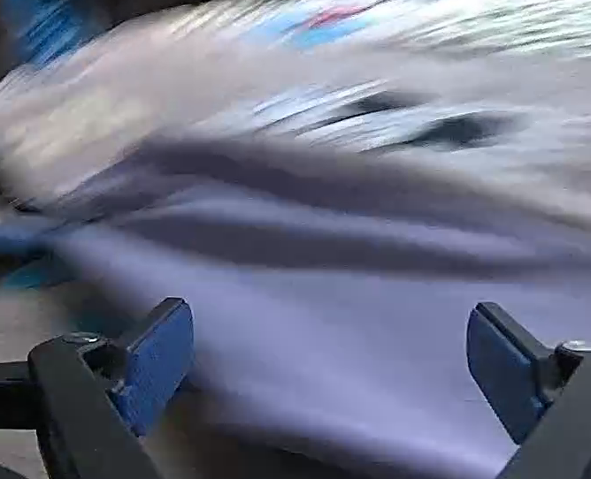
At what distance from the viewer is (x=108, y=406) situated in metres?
0.079

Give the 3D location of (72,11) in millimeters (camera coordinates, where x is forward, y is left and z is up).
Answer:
(1385, 517, 510)

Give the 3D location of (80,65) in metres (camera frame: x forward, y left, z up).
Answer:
(0.827, 0.290, 0.226)

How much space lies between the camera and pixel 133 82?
0.700 meters

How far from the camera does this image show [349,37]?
0.730 meters

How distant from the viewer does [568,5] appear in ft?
2.368

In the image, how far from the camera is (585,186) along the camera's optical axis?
13.19 inches

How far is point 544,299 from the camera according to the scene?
0.847 ft

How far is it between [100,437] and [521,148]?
364 mm

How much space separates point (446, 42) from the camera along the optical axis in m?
0.641

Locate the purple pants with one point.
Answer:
(426,295)

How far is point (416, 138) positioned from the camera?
428 millimetres

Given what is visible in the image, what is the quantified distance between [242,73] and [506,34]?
0.917 ft
